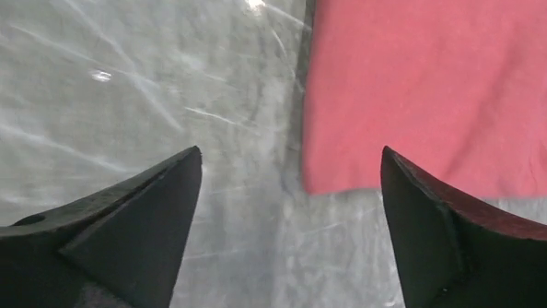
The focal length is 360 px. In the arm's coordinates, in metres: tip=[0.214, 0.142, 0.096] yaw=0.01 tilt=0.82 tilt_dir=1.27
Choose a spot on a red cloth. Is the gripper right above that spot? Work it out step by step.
Red cloth: pixel (451, 45)
Where the gripper would land: (252, 127)
Offset right in the picture ~ 0.141 m
Offset up in the picture ~ 0.054 m
Picture right, in the arm's axes = (cos(yaw), sin(yaw)) = (cos(0.01), sin(0.01)) = (1.000, 0.010)
Picture up, in the arm's axes = (-sin(yaw), cos(yaw)) = (-0.010, 1.000)
Move = offset right * picture right + offset up * picture up = 0.141 * (1.000, 0.010) + 0.054 * (-0.010, 1.000) = (0.140, 0.055) m
Goal = tip + move = (0.214, 0.142) + (0.140, 0.055) = (0.354, 0.197) m
Length of the move = sqrt(0.140**2 + 0.055**2) = 0.150 m
Lined up (within 0.02 m)? 0.150 >= 0.02, so no
